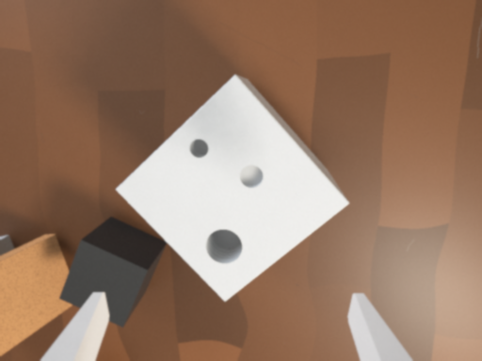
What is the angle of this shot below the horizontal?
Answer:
76°
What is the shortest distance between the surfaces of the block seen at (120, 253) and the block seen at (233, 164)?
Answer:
3.6 cm
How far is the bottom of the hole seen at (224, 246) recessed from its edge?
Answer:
1.9 cm
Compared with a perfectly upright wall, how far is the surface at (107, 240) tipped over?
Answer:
0°
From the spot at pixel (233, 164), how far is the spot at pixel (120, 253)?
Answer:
9.8 cm
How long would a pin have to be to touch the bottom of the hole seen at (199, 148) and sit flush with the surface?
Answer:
0.9 cm
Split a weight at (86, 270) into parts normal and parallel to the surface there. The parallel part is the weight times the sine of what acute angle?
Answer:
0°
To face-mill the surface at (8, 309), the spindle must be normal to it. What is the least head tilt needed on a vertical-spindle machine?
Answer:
69°
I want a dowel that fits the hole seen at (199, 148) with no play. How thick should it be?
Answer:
0.8 cm
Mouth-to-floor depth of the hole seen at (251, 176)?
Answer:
0.4 cm
